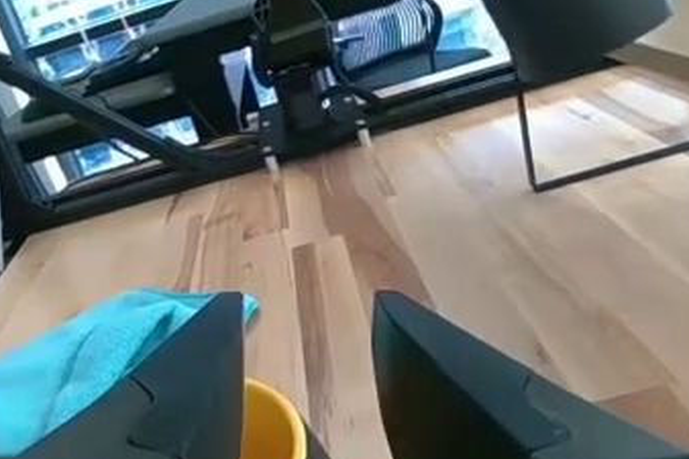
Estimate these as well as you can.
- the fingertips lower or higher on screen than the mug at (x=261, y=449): higher
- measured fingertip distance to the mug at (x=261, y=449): 13.0 centimeters
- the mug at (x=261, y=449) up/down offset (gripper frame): down 10.0 centimeters
